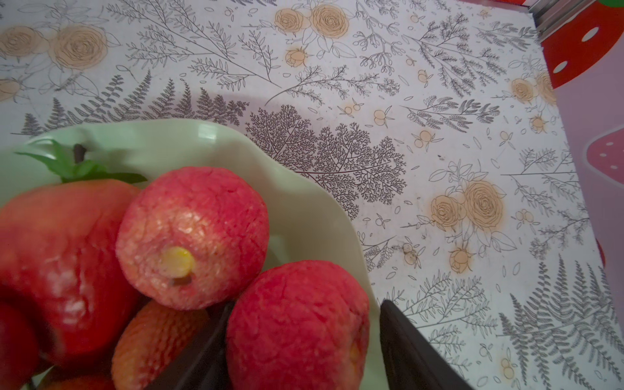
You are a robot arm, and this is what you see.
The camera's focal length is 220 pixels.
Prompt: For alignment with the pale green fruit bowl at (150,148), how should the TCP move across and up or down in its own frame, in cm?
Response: Left: 8.0 centimetres / up: 5.4 centimetres.

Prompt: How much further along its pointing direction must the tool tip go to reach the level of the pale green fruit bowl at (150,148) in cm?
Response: 4.9 centimetres.

